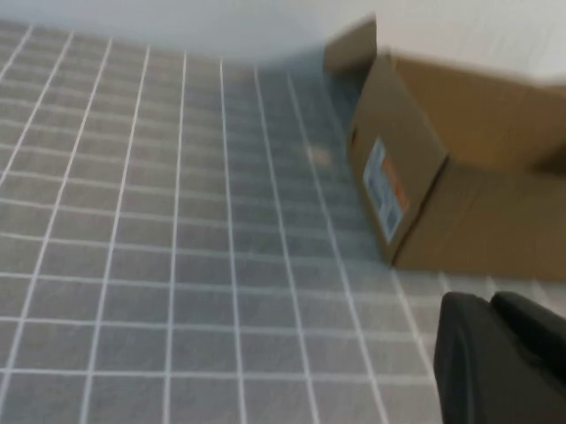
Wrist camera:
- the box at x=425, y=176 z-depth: 0.429 m
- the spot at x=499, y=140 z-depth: 0.635 m
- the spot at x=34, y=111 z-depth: 0.544 m
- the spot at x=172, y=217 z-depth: 0.471 m
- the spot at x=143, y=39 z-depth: 0.722 m
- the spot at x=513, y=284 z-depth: 0.496 m
